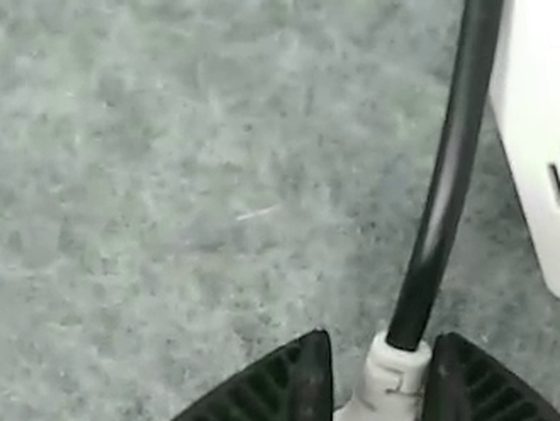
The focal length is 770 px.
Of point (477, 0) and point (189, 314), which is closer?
point (477, 0)

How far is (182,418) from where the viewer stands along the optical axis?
0.346 feet

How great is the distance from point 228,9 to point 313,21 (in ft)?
0.045

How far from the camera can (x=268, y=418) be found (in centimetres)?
10.7

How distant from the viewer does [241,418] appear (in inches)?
4.20

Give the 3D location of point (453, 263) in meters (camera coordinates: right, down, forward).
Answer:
(0.030, 0.009, 0.132)

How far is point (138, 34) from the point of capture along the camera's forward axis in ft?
0.421

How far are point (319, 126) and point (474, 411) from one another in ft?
0.173

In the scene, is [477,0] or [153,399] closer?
[477,0]

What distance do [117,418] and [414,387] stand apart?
58 mm

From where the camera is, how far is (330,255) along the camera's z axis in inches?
5.31

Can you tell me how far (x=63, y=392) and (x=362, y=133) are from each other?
0.073 meters

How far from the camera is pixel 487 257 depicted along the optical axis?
131mm

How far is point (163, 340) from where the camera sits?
142mm

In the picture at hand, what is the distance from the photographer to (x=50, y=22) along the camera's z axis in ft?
0.426

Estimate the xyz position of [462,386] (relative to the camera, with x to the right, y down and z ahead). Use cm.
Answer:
(2.7, 2.6, 11.1)

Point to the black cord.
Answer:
(474, 84)
